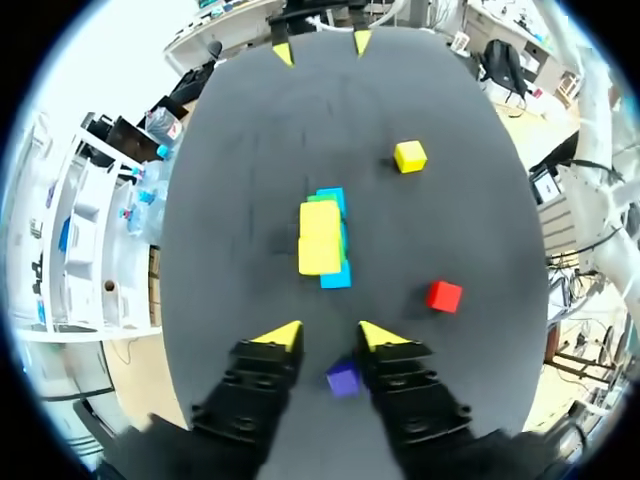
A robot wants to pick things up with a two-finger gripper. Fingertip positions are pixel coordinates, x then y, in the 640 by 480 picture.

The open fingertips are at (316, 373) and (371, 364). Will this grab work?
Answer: Yes

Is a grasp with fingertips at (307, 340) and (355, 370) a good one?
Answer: No

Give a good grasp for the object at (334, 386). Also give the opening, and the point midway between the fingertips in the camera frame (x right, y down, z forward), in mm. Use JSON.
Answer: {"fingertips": [[325, 380], [366, 369]], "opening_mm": 54, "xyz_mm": [20, 161, 223]}

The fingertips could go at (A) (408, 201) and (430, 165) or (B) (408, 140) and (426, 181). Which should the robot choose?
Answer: B

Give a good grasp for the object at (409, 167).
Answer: [[381, 152], [434, 170]]

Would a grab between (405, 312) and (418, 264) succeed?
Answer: No

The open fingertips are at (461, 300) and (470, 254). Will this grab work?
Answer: No

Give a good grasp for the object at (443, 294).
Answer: [[434, 319], [447, 272]]

